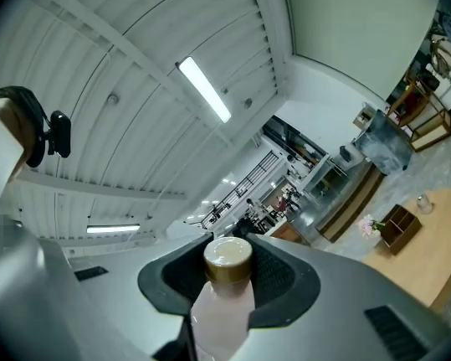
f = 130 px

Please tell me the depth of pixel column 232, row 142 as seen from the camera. 3.06 m
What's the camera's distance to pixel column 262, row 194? 6.04 m
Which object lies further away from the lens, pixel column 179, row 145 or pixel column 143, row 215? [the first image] pixel column 143, row 215
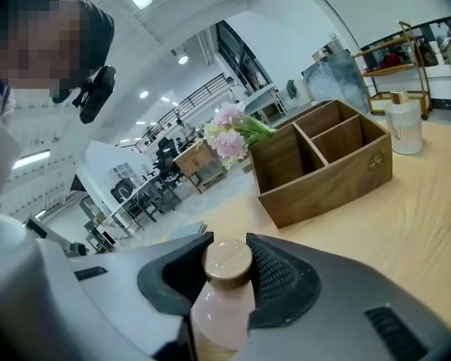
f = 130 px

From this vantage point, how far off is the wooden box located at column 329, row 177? 0.13 m
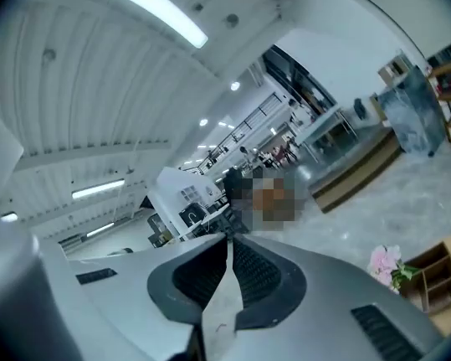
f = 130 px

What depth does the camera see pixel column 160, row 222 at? 4.68 m
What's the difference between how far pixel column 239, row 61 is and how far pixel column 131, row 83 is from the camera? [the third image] 0.61 m
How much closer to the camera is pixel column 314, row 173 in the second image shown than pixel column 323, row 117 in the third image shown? 1.84 m
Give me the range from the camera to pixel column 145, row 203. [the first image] 2.69 m
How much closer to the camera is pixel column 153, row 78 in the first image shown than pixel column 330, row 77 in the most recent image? 0.62 m
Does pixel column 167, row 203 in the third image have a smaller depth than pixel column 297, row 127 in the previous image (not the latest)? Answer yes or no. no
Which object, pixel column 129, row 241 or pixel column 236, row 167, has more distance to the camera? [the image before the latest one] pixel column 129, row 241
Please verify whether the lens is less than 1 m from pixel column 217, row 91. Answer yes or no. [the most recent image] no
